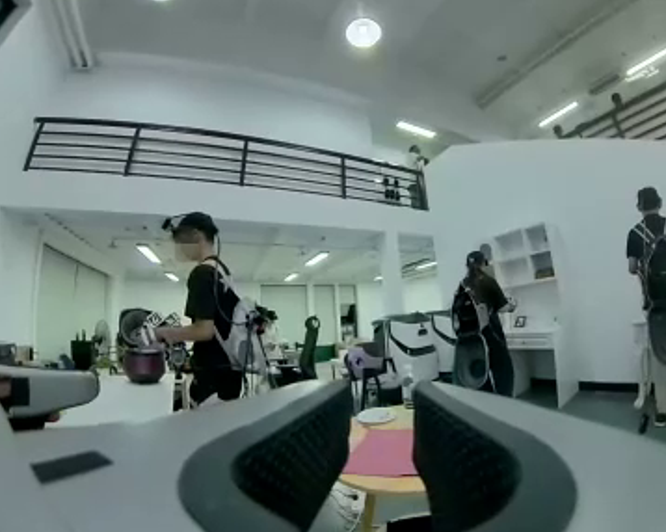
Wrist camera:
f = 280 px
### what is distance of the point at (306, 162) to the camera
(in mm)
Depth: 4150mm.

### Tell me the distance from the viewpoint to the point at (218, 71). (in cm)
Roughly 383.7cm from the viewpoint.

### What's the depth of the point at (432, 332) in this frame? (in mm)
Approximately 3321mm.

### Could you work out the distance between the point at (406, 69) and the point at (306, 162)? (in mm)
About 2962mm, straight-line.

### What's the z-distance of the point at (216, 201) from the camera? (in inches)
134.8in from the camera.

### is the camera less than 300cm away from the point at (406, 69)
no

